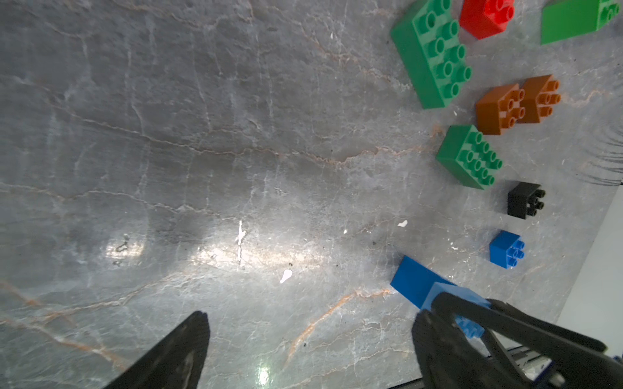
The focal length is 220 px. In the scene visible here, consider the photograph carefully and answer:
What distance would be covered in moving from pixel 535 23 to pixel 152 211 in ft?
1.197

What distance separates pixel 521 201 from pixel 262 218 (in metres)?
0.315

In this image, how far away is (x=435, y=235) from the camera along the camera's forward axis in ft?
0.746

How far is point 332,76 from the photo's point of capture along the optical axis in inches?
5.48

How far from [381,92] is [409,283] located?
156 mm

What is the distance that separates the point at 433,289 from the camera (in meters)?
0.169

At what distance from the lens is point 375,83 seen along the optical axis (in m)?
0.154

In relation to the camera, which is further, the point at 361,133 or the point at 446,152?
the point at 446,152

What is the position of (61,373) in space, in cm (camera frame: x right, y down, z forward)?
(-13.0, 8.7, 11.4)

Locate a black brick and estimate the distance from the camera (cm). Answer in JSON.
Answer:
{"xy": [524, 201], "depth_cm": 26.2}

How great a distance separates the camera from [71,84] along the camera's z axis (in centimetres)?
9.1

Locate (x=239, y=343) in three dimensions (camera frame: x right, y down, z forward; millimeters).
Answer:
(-50, 98, 156)

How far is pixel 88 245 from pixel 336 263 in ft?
0.497

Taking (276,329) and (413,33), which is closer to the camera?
(413,33)

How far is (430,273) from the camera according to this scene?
0.193 metres

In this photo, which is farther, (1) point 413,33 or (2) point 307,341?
(2) point 307,341

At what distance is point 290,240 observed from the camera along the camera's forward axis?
154mm

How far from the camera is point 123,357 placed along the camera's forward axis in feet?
0.410

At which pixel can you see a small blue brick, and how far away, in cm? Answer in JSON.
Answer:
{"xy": [506, 249], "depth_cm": 27.0}
